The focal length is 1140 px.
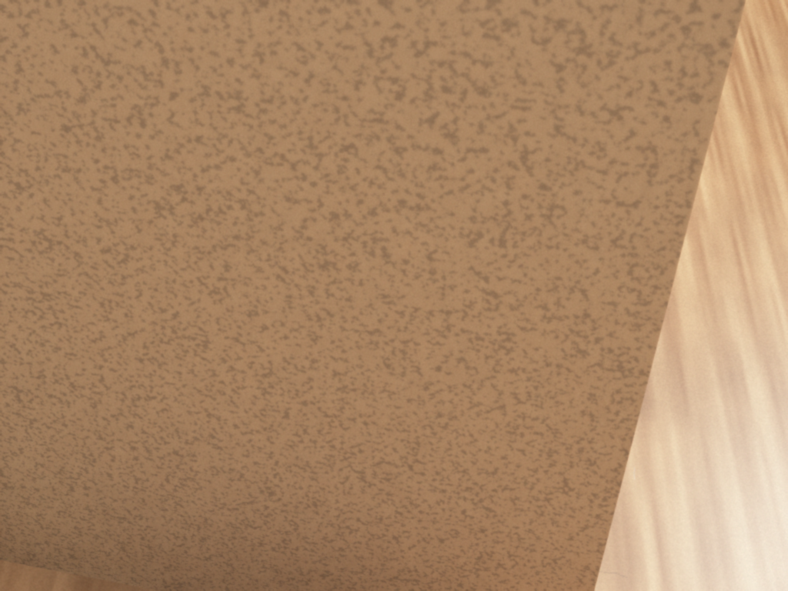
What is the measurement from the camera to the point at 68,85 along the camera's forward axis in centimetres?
18.4

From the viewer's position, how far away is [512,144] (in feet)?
0.572

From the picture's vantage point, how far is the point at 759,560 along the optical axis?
0.329 m

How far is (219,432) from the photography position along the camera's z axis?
0.254 metres

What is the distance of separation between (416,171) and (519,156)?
0.056ft

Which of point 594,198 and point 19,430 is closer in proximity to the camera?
point 594,198

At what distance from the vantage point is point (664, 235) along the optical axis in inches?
7.16

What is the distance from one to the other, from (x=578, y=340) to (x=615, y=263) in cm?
2.2

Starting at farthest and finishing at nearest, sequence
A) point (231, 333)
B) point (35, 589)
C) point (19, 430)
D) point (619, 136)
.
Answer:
point (35, 589)
point (19, 430)
point (231, 333)
point (619, 136)

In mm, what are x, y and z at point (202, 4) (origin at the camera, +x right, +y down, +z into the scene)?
(-28, -43, 166)

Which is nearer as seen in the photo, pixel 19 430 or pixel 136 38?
pixel 136 38

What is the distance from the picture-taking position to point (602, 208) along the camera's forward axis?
18.0cm

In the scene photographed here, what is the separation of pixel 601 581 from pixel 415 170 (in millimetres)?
184

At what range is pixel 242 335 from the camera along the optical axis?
0.739 ft

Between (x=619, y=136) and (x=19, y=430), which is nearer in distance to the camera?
(x=619, y=136)

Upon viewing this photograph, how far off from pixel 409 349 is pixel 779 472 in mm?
179

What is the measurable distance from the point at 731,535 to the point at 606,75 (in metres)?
0.212

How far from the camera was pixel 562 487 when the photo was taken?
24.2 centimetres

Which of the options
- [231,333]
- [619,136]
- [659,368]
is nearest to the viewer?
[619,136]

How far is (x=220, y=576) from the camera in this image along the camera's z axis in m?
0.310

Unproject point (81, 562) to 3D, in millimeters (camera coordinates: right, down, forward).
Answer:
(-89, 76, 322)

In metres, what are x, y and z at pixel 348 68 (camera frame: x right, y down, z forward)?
(-0.007, -0.034, 0.170)

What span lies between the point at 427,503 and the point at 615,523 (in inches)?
3.93
